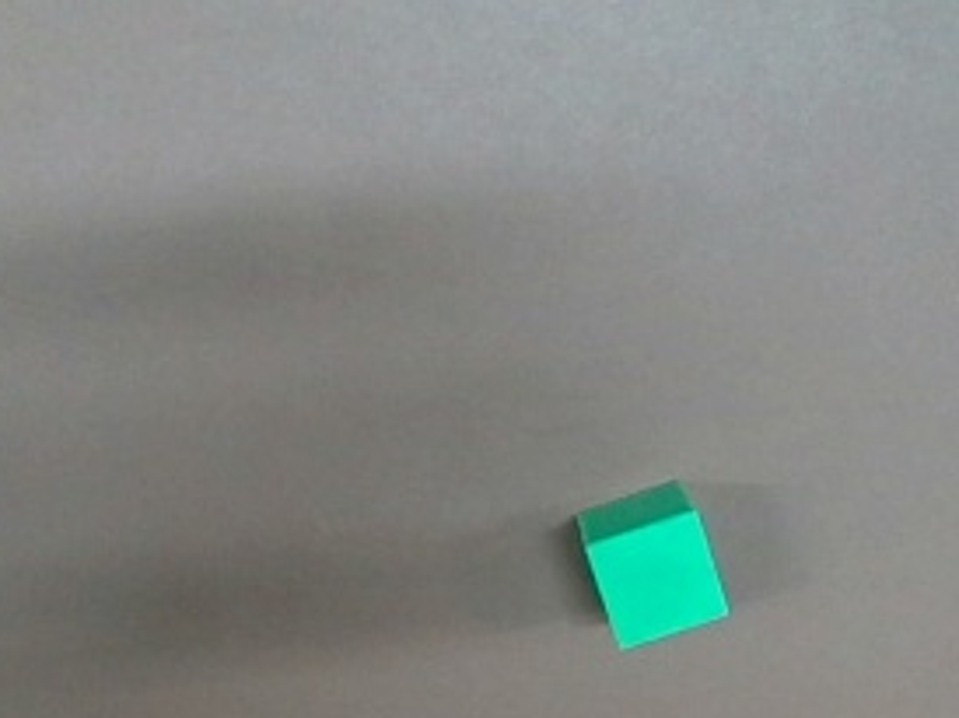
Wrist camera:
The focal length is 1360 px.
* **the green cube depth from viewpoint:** 16 in
